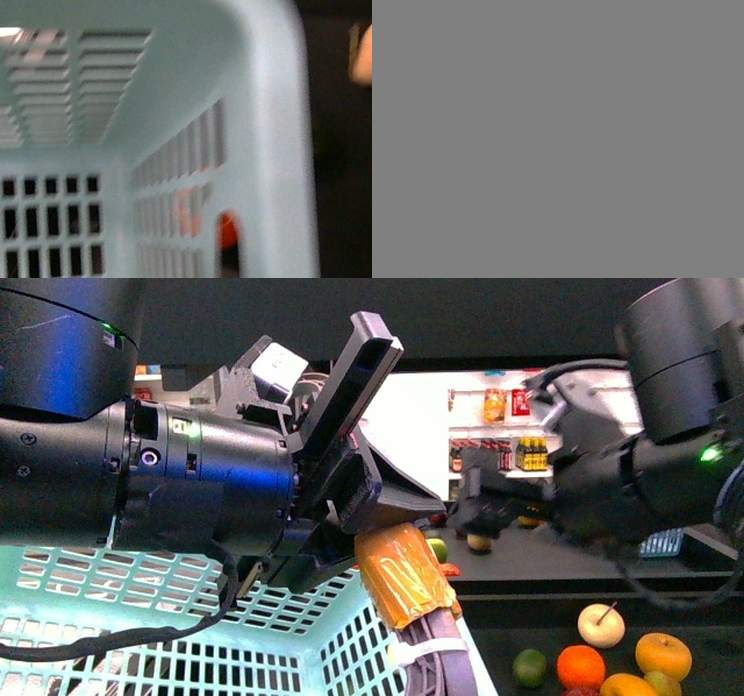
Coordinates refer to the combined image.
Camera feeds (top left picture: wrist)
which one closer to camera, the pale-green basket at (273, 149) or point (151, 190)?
the pale-green basket at (273, 149)
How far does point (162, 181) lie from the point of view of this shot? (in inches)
10.4 in
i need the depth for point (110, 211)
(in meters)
0.336 m
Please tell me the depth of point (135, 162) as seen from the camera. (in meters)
0.312 m
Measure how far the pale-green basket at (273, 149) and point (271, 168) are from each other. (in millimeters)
6 mm
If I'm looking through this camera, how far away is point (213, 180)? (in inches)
7.6 in
